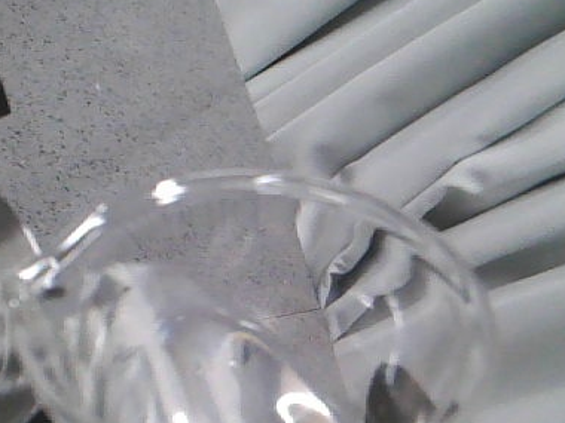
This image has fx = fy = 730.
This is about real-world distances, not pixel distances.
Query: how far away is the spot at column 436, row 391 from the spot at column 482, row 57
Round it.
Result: 44 cm
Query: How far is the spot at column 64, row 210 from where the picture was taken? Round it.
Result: 36 cm
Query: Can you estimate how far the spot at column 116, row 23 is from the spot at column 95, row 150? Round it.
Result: 12 cm
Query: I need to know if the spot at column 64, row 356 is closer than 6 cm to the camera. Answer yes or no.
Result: no
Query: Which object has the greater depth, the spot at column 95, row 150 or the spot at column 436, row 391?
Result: the spot at column 95, row 150
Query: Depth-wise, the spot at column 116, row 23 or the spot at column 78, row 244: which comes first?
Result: the spot at column 78, row 244
